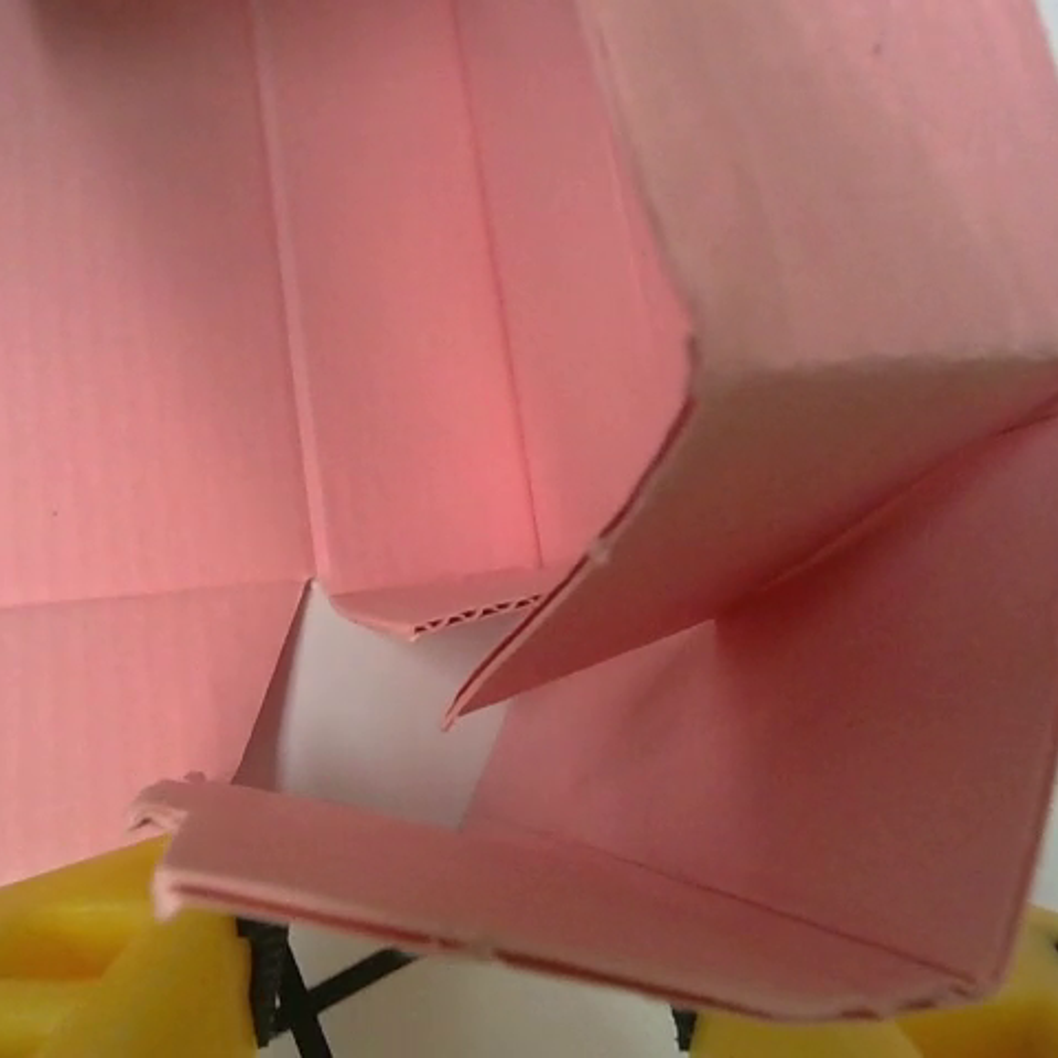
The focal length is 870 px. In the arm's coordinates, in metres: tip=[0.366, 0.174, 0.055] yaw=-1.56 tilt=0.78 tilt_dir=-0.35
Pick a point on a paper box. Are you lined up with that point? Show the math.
Paper box: at (702, 331)
Spot straight below the gripper: (375, 832)
Offset right in the picture ≈ -0.004 m
Offset up in the picture ≈ 0.036 m
Picture right, in the arm's axes = (cos(yaw), sin(yaw)) = (cos(-1.56), sin(-1.56)) = (0.011, -1.000)
Picture up, in the arm's axes = (-sin(yaw), cos(yaw)) = (1.000, 0.011)
Move = offset right * picture right + offset up * picture up = -0.004 * (0.011, -1.000) + 0.036 * (1.000, 0.011) = (0.036, 0.004) m
Goal = tip + move = (0.366, 0.174) + (0.036, 0.004) = (0.402, 0.178) m
Distance to move = sqrt(0.036^2 + 0.004^2) = 0.036 m
Lined up (within 0.02 m)? 0.036 >= 0.02, so no
